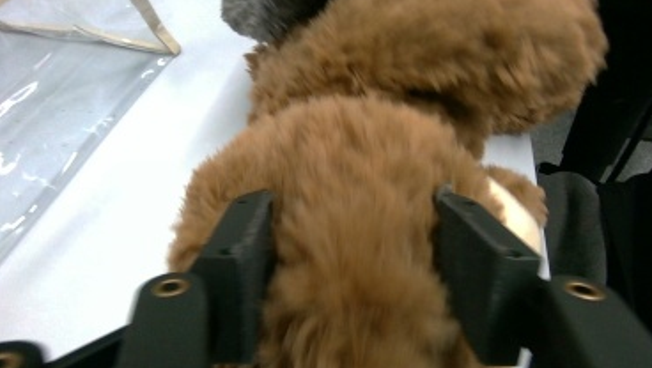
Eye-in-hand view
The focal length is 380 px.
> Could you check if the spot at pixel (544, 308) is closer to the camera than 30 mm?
no
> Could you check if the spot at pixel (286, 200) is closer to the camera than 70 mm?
no
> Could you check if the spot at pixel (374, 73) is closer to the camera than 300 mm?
yes
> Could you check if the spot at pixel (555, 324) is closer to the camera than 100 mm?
yes
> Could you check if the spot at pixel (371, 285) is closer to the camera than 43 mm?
no
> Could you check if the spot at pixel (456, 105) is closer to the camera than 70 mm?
no
